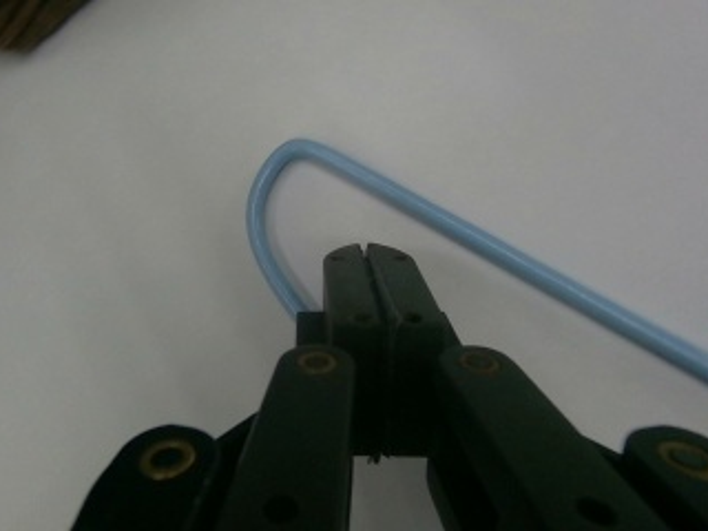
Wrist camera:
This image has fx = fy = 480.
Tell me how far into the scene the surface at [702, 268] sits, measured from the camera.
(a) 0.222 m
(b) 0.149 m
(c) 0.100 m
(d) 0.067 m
c

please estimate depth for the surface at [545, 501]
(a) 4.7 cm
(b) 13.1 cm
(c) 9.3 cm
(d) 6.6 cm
a

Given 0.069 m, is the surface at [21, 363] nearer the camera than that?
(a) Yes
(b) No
b

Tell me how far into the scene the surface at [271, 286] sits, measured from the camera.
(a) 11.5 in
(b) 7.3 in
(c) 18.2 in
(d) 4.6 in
d

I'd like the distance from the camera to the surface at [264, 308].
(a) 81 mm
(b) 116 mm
b

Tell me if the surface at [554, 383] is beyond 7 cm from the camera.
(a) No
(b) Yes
b

